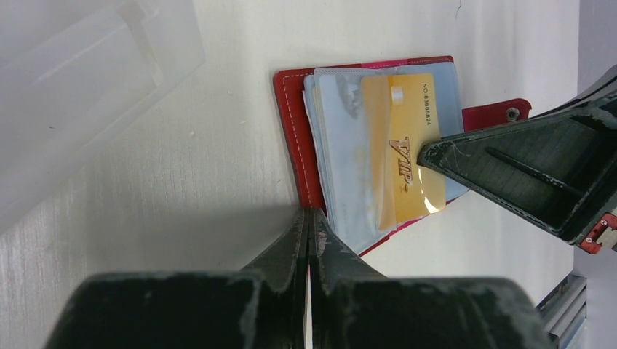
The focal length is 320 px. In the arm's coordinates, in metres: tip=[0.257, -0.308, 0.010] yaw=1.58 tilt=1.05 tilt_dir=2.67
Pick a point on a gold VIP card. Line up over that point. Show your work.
Gold VIP card: pixel (399, 94)
Where the gripper would land: (305, 214)
Error right in the image: about 0.058 m
Error up in the image: about 0.063 m
Image right, in the arm's axes = (cos(yaw), sin(yaw)) = (cos(1.58), sin(1.58)) = (-0.009, 1.000)
Image up, in the arm's axes = (-sin(yaw), cos(yaw)) = (-1.000, -0.009)
Move = error right * image right + error up * image up = 0.058 * (-0.009, 1.000) + 0.063 * (-1.000, -0.009) = (-0.064, 0.057) m
Goal = tip + move = (0.257, -0.308) + (-0.064, 0.057) = (0.193, -0.251) m
Distance to move = sqrt((-0.064)^2 + 0.057^2) = 0.086 m
Already lined up (within 0.02 m)? 0.086 >= 0.02, so no
